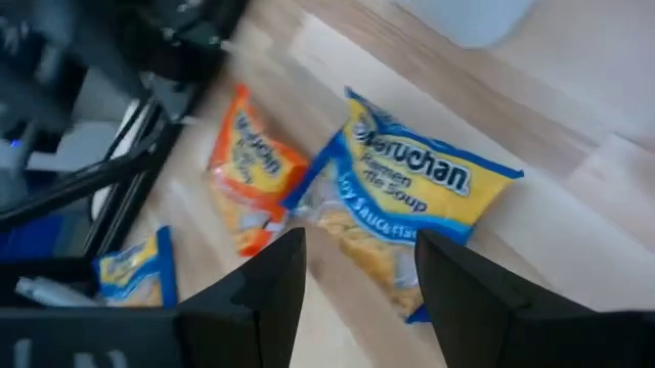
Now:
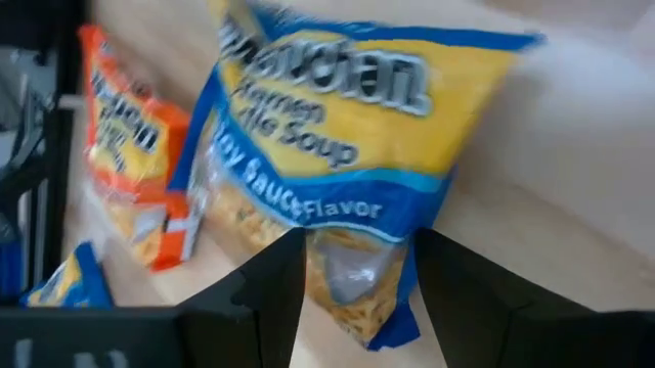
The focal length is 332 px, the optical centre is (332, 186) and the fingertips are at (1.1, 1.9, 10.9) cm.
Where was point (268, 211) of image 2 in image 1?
[367, 228]
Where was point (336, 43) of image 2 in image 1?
[425, 150]
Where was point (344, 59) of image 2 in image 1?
[429, 160]
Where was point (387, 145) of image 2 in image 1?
[444, 207]
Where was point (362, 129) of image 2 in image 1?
[432, 196]
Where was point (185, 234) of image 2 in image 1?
[273, 234]
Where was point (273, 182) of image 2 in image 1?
[372, 213]
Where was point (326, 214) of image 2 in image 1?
[403, 236]
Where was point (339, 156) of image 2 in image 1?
[417, 207]
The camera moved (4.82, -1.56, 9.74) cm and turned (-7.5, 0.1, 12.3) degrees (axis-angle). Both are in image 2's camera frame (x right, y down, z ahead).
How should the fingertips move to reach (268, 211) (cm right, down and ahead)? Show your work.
Same point in image 1: (367, 228)
Lens distortion: small
Corrected for the turn = (367, 228) rotated by (7.5, -0.1, -12.3) degrees = (370, 176)
Parallax in x = 370 − 268 = 102 px
Pixels from centre = 370 − 332 = 38 px
Depth = (focal length × move right − pixels from centre × move ahead) / parallax = (332 × 4.82 − 38 × 9.74) / 102 = (1600.24 − 370.12) / 102 = 1230.12 / 102 = 12.1 cm
Right of the camera = (x − centre x) × depth / focal length = (268 − 332) × 12.1 / 332 = -2.3 cm
Down from the camera = (y − centre y) × depth / focal length = (211 − 186) × 12.1 / 332 = 0.9 cm
From the fingertips = (right, down, depth) − fingertips = (-2.3, 0.9, 12.1) − (1.1, 1.9, 10.9) = (-3.4, -1.0, 1.2) cm
Would closing now pinch that exact spot? maybe
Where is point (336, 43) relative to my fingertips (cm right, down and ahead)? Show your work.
Same point in image 1: (425, 150)
Lens distortion: small
Corrected for the turn = (425, 150) rotated by (7.5, -0.1, -12.3) degrees = (412, 86)
Parallax in x = 412 − 336 = 76 px
Pixels from centre = 412 − 332 = 80 px
Depth = (focal length × move right − pixels from centre × move ahead) / parallax = (332 × 4.82 − 80 × 9.74) / 76 = (1600.24 − 779.2) / 76 = 821.04 / 76 = 10.8 cm
Right of the camera = (x − centre x) × depth / focal length = (336 − 332) × 10.8 / 332 = 0.1 cm
Down from the camera = (y − centre y) × depth / focal length = (43 − 186) × 10.8 / 332 = -4.7 cm
From the fingertips = (right, down, depth) − fingertips = (0.1, -4.7, 10.8) − (1.1, 1.9, 10.9) = (-1.0, -6.6, -0.1) cm
Would closing now pinch that exact spot? no
